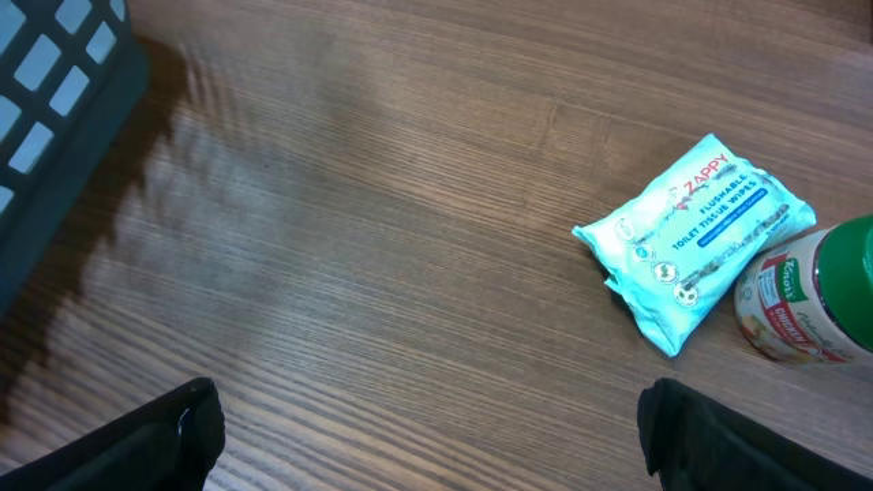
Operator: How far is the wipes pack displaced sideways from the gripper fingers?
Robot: Right 132 millimetres.
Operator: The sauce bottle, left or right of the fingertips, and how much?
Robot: Right 173 millimetres.
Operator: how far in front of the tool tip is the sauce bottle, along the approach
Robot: Approximately 106 millimetres.
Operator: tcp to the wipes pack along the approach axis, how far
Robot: Approximately 148 millimetres.
